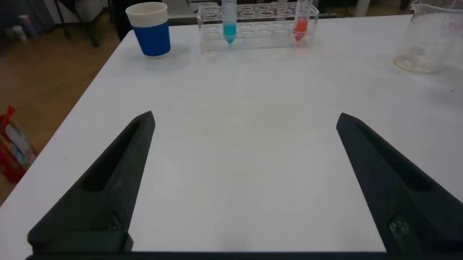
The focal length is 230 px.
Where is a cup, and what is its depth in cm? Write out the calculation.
Pixel: (155, 32)
Edges: (134, 30), (168, 27)
Size in the image = √((168 - 134)² + (30 - 27)²) = 34 px
Physical size ≈ 6.3 cm
Distance from the camera = focal length × physical size / size in the image = 230 × 6.3 / 34 = 42.6 cm
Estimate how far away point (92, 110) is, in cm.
36.5
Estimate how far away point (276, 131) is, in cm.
31.9
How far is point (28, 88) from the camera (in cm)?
178.4
